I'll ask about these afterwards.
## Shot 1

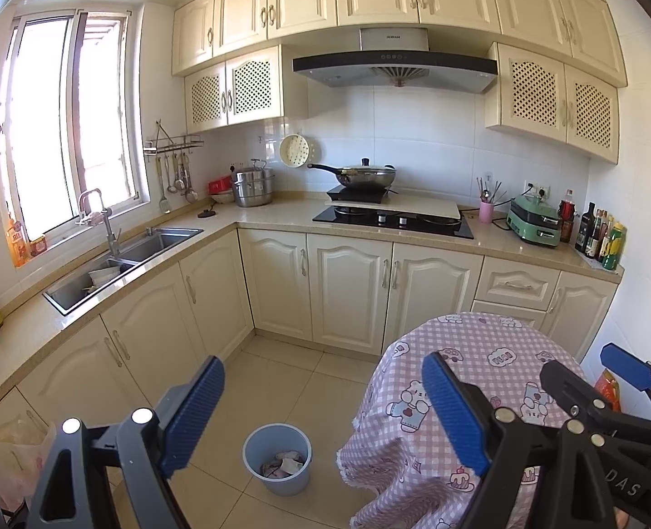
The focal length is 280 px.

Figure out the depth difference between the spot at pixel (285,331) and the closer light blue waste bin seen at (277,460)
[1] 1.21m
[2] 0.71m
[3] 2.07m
[2]
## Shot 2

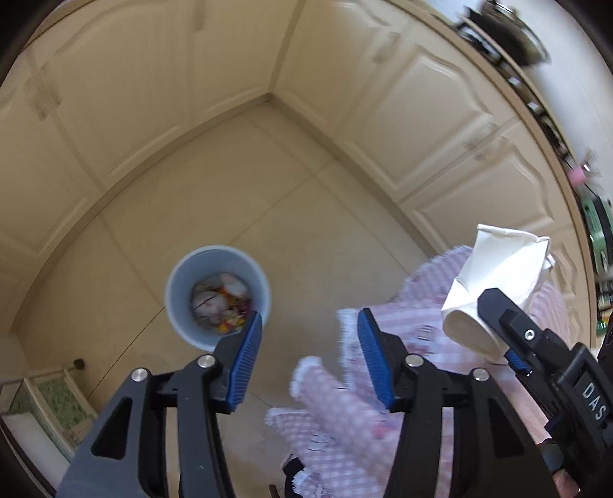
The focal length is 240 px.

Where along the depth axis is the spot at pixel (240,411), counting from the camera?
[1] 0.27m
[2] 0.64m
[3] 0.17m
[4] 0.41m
[2]
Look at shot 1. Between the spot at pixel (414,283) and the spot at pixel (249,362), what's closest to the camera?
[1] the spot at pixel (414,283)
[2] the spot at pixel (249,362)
[1]
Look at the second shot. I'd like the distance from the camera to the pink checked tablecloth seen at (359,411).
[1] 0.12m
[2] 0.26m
[2]
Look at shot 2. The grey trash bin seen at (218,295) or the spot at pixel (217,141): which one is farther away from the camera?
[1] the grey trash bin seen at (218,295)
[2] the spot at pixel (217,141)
[2]
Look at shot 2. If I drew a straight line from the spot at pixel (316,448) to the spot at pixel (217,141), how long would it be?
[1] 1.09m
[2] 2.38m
[1]
